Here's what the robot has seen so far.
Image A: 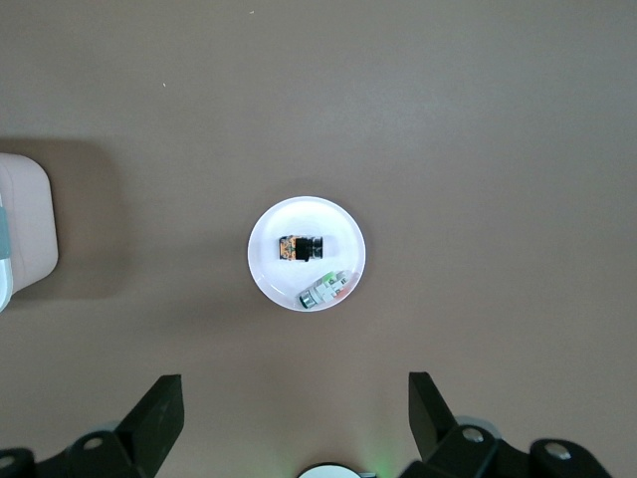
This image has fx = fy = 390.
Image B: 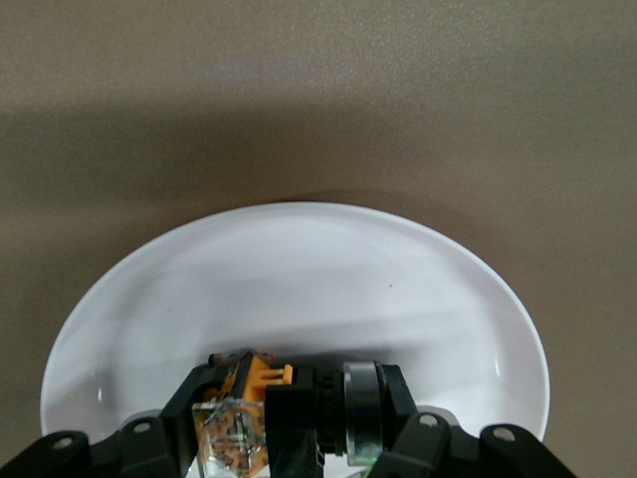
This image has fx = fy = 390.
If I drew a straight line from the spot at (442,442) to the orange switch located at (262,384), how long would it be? About 0.06 metres apart.
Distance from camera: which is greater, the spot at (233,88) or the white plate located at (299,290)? The white plate located at (299,290) is deeper.
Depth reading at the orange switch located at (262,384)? I'd say 0.13 metres.
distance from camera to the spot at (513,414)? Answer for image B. It's roughly 0.15 metres from the lens.
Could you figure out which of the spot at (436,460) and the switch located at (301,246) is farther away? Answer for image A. The switch located at (301,246) is deeper.
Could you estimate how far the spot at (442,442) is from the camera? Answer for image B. Depth: 0.10 metres.
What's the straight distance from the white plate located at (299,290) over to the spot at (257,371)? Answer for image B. That's roughly 0.03 metres.
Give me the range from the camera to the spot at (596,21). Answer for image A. Looks like 0.55 metres.
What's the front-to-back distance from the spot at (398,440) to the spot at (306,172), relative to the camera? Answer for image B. 0.03 metres farther.
